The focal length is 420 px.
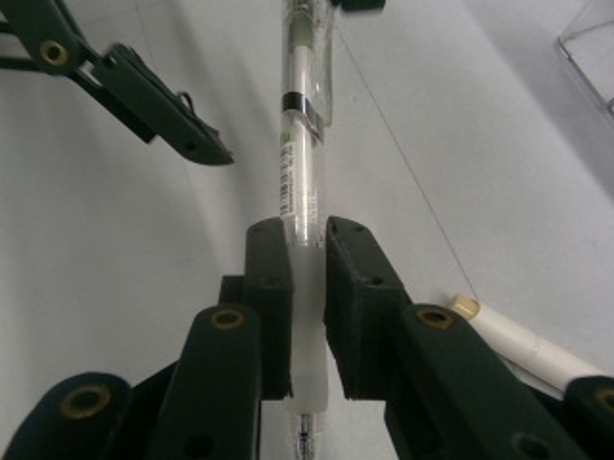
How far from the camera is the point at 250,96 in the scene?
194 mm

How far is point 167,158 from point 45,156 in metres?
0.058

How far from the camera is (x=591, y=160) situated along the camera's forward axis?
0.188 metres

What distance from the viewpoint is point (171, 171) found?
0.590 feet

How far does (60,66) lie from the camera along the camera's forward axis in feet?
0.313

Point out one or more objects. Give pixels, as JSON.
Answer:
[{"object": "clear pen", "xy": [300, 161]}]

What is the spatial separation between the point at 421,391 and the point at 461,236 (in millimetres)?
124

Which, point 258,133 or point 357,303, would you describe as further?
point 258,133

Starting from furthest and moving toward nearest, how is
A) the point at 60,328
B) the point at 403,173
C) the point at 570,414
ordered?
the point at 403,173, the point at 60,328, the point at 570,414

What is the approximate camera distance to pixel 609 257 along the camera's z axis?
0.173m

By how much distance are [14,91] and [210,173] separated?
0.364ft

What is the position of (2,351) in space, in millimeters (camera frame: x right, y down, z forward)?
(-119, 48, 151)

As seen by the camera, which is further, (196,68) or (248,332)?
(196,68)

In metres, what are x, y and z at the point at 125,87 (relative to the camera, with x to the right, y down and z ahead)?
(-0.048, -0.038, 0.106)

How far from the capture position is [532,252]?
17.3 centimetres

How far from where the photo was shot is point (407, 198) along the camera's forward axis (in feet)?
0.589

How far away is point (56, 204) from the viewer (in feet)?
0.567

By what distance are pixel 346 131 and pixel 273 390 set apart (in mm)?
139
